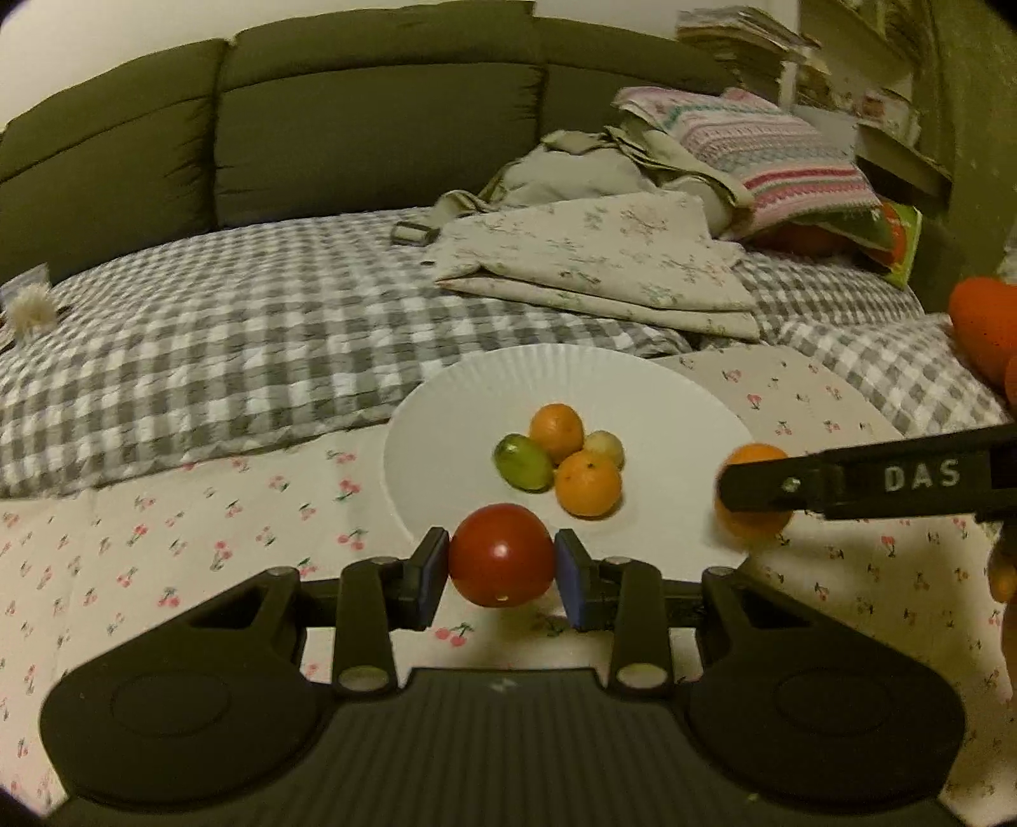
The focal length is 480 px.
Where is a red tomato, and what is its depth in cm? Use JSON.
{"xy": [501, 555], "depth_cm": 13.6}
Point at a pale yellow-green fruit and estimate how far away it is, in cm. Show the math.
Pixel: (606, 447)
Opposite edges: (587, 437), (625, 455)
Span in pixels = sqrt((625 - 587)**2 + (455 - 437)**2) = 42 px
Real span ~ 2.6 cm
Depth = focal length * real span / span in pixels = 480 * 2.6 / 42 = 29.7 cm
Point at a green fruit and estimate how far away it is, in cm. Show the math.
Pixel: (523, 463)
Opposite edges: (499, 441), (548, 489)
Span in pixels = sqrt((548 - 499)**2 + (489 - 441)**2) = 69 px
Real span ~ 3.9 cm
Depth = focal length * real span / span in pixels = 480 * 3.9 / 69 = 27.1 cm
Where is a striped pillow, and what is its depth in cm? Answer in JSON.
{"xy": [776, 153], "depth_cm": 48.5}
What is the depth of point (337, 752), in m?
0.045
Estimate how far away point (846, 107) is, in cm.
106.0
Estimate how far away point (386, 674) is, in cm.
6.2
